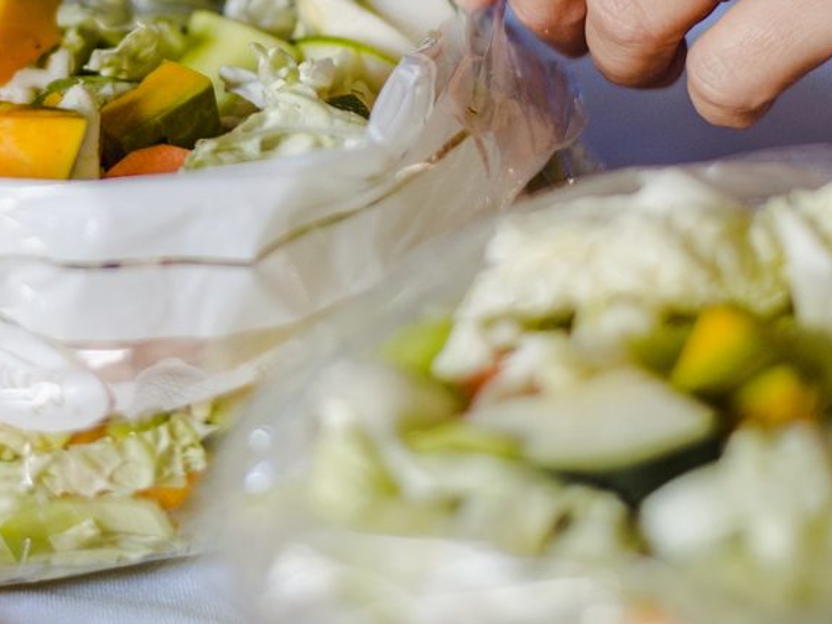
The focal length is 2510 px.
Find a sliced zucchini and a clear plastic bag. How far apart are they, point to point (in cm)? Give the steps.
Sliced zucchini: pixel (605, 425), depth ≈ 43.8 cm
Clear plastic bag: pixel (78, 318), depth ≈ 50.8 cm
Gap in the image plane ≈ 9.4 cm
Depth gap = 50.8 − 43.8 = 7.0 cm
Straight-line distance = √(gap in the image plane² + depth gap²) = √(9.4² + 7.0²) = 11.7 cm
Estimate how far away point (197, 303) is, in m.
0.509
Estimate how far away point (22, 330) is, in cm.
51.4
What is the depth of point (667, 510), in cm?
42.8
